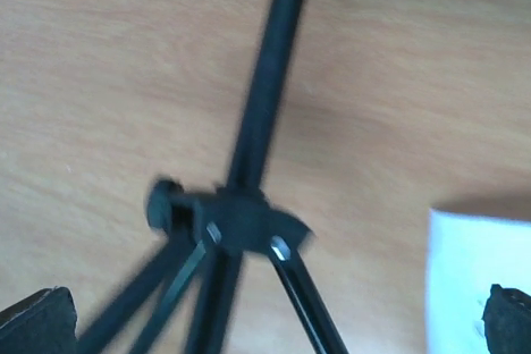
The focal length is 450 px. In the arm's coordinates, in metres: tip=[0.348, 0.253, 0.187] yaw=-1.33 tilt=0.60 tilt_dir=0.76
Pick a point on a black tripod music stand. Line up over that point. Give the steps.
Black tripod music stand: pixel (227, 222)
Where the gripper would land: (376, 230)
Error right in the picture: about -0.049 m
Error up in the picture: about 0.011 m
Picture right, in the arm's axes = (cos(yaw), sin(yaw)) = (cos(-1.33), sin(-1.33)) = (0.238, -0.971)
Picture up, in the arm's axes = (-sin(yaw), cos(yaw)) = (0.971, 0.238)
Move = error right * picture right + error up * picture up = -0.049 * (0.238, -0.971) + 0.011 * (0.971, 0.238) = (-0.001, 0.050) m
Target = tip + move = (0.348, 0.253) + (-0.001, 0.050) = (0.347, 0.303) m
Distance to move = sqrt((-0.001)^2 + 0.050^2) = 0.050 m
Already lined up (within 0.02 m)? 0.050 >= 0.02, so no
